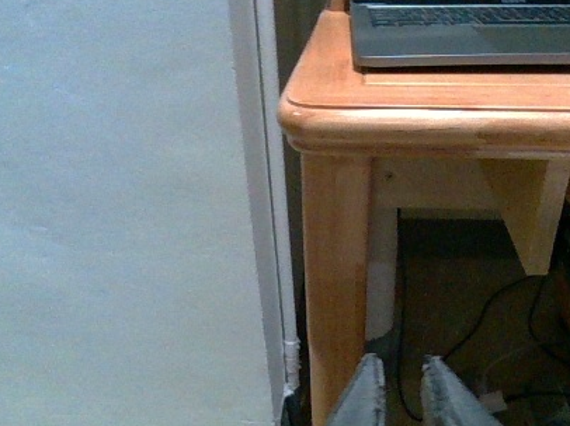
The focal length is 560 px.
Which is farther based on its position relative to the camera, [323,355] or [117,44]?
[117,44]

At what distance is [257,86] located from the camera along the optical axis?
65.5 cm

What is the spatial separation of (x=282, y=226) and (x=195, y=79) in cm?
23.6

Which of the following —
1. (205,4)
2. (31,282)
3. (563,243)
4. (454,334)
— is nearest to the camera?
(563,243)

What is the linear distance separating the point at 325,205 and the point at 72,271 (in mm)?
524

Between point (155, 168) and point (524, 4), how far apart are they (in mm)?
425

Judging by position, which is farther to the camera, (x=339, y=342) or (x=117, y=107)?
(x=117, y=107)

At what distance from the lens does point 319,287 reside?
0.349 meters

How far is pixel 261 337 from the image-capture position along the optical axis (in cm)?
77.4

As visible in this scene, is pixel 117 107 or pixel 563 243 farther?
pixel 117 107

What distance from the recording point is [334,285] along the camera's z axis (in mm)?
346

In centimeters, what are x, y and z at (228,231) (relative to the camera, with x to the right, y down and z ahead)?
(-6.8, 2.4, 70.0)

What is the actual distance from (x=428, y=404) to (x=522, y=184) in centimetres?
27.2

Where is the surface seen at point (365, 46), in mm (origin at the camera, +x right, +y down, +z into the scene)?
(52, -105, 360)

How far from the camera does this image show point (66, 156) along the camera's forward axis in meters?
0.670

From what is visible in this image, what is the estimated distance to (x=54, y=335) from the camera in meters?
0.804

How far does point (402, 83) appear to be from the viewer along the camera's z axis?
315 millimetres

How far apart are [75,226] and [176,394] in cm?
30.1

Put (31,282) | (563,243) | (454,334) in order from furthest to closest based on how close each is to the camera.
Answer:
(454,334) → (31,282) → (563,243)

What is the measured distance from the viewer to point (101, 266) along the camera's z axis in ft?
2.420

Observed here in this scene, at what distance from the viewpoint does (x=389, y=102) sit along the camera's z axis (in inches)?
11.17

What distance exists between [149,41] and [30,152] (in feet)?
0.642

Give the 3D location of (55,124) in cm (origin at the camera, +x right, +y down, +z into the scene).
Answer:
(-24.8, -9.6, 65.2)
